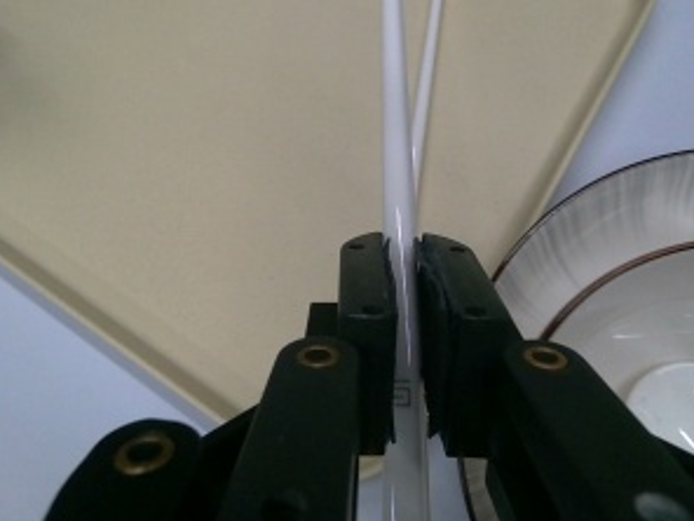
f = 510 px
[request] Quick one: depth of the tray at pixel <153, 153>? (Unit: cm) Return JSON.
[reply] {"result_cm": 27}
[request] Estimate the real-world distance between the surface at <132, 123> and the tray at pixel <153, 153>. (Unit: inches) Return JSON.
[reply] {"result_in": 1}
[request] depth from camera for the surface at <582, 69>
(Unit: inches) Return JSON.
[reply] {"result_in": 10}
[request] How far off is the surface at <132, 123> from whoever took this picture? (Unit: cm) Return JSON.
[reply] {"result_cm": 27}
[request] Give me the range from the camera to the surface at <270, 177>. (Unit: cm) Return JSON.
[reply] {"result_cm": 26}
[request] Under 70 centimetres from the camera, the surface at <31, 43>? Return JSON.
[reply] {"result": true}
